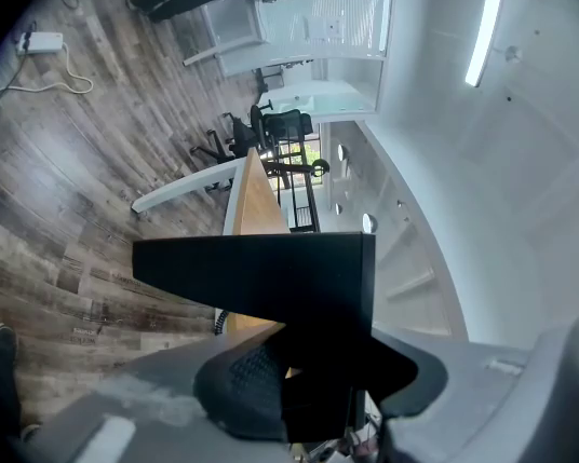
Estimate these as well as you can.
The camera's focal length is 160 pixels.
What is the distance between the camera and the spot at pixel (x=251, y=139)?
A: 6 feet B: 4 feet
B
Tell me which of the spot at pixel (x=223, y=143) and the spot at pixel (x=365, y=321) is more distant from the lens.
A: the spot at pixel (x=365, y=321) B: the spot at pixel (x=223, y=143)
B
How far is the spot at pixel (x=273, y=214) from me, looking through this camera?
3 feet
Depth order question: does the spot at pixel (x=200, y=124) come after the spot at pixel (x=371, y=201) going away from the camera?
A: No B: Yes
A
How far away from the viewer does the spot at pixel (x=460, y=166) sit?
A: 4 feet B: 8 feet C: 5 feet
C
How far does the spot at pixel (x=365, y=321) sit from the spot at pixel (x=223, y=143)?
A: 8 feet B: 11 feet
A
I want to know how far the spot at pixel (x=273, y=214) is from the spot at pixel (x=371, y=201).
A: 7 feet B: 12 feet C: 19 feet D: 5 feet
C
